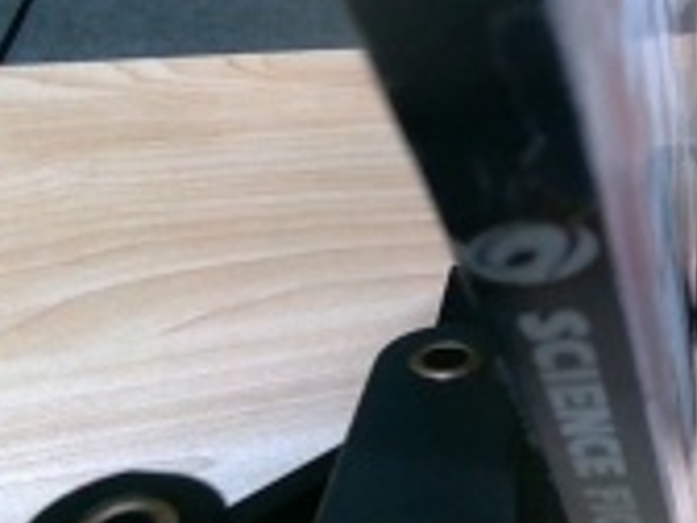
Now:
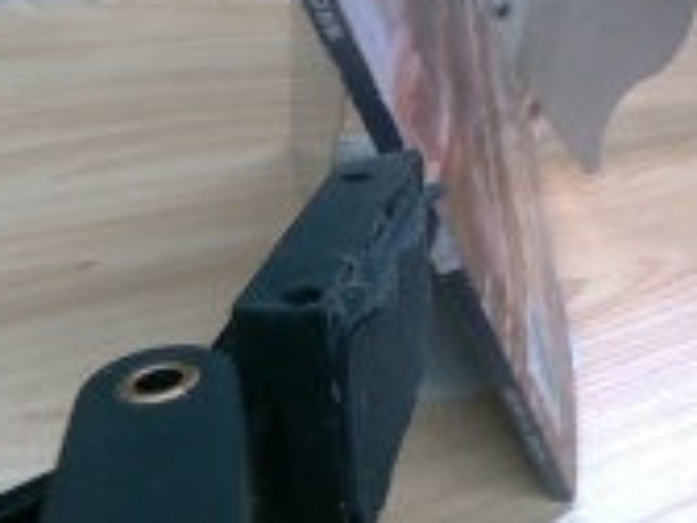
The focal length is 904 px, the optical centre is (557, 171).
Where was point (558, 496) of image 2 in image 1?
out of view
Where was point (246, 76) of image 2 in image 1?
[402, 182]
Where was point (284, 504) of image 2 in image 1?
on the gripper
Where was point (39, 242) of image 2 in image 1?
[153, 424]
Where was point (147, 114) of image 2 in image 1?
[286, 233]
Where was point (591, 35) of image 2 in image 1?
out of view
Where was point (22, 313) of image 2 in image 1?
out of view
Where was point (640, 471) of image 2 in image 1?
out of view
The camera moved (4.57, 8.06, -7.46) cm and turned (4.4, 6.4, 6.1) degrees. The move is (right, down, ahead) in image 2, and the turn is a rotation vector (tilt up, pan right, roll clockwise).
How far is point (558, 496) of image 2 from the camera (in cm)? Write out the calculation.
In image 1: out of view, so can't triangulate
Estimated depth ≈ 27.5 cm
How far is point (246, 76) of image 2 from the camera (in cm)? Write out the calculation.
In image 1: (402, 182)
Lens distortion: small
Corrected for the turn = (402, 182) rotated by (-4.4, -6.4, -6.1) degrees = (301, 275)
Disparity in y = 275 − 76 = 199 px
Pixels from centre = 275 − 171 = 104 px
Depth = (focal length × move down − pixels from centre × move ahead) / disparity = (904 × 8.06 − 104 × (-7.46)) / 199 = (7286.24 − (-775.84)) / 199 = 8062.08 / 199 = 40.5 cm
